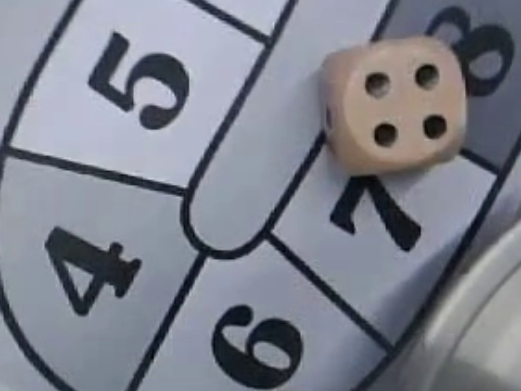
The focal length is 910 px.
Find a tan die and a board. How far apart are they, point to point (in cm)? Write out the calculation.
Tan die: at (392, 95), depth: about 20.2 cm
Board: at (54, 62), depth: about 22.1 cm
Gap across the image: about 8.1 cm
Depth gap = 22.1 - 20.2 = 1.9 cm
Straight-line distance = sqrt(gap across the image^2 + depth gap^2) = sqrt(8.1^2 + 1.9^2) = 8.3 cm
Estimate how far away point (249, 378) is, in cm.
23.1
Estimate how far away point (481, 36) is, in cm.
23.3
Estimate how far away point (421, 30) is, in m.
0.231
